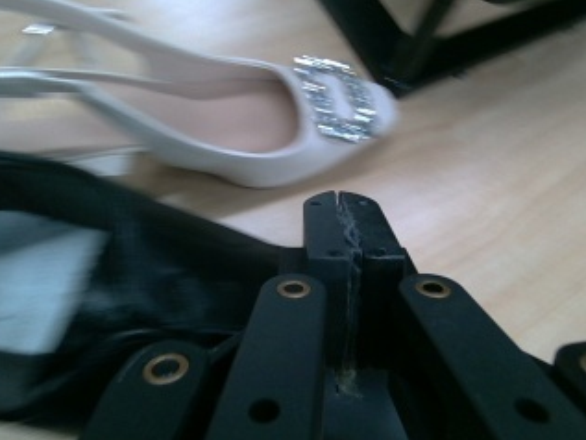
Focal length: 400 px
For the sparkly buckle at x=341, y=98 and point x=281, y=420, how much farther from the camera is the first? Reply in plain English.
Depth difference is 177 millimeters.
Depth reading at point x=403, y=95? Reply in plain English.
It's roughly 280 millimeters from the lens.
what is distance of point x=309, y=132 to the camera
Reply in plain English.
Point x=309, y=132 sits about 210 millimeters away.
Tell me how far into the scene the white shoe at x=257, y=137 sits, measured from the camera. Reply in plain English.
Around 253 millimeters.
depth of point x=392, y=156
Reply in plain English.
I'd say 266 millimeters.
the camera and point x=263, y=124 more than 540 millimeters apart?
no
